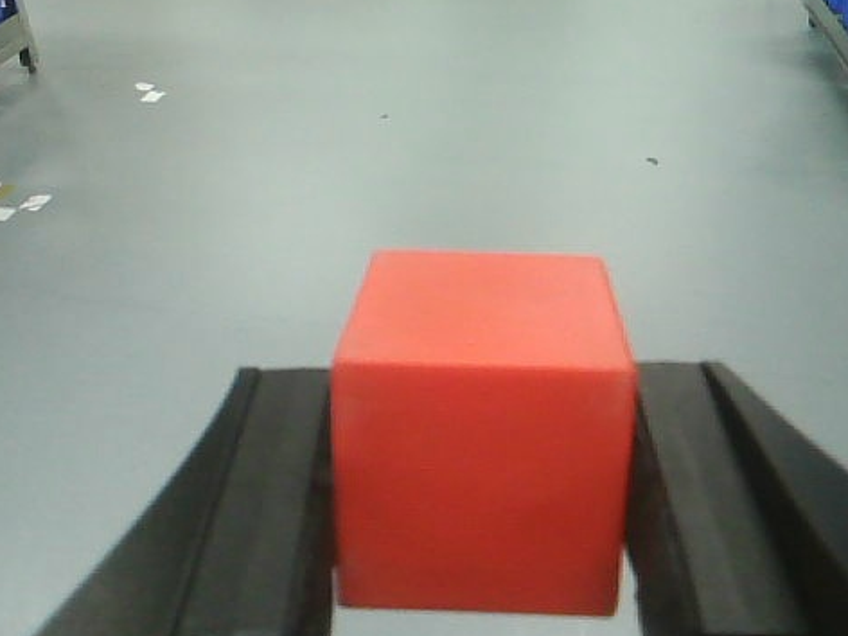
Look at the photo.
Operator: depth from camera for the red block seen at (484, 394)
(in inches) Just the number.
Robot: 4.0
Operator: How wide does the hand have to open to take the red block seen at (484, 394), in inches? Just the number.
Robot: 1.4
